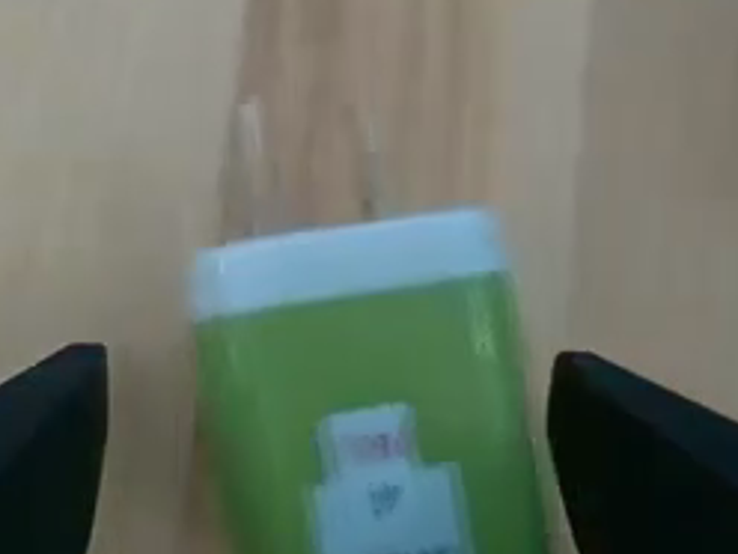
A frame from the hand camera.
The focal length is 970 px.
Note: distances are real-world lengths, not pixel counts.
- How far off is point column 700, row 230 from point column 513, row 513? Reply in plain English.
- The estimated distance from point column 700, row 230 to point column 513, row 513 is 6.0 cm.
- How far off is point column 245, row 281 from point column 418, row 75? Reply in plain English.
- The estimated distance from point column 245, row 281 to point column 418, row 75 is 5.0 cm.
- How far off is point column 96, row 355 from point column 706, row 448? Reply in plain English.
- The estimated distance from point column 96, row 355 to point column 706, row 448 is 6.0 cm.
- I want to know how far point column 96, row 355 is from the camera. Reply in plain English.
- Relative to the camera, point column 96, row 355 sits at a depth of 10.2 cm.
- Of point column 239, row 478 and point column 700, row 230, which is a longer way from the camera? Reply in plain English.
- In this photo, of point column 239, row 478 and point column 700, row 230, the more distant one is point column 700, row 230.
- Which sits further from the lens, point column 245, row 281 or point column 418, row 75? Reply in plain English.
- Seen from the camera, of point column 418, row 75 and point column 245, row 281 the further one is point column 418, row 75.
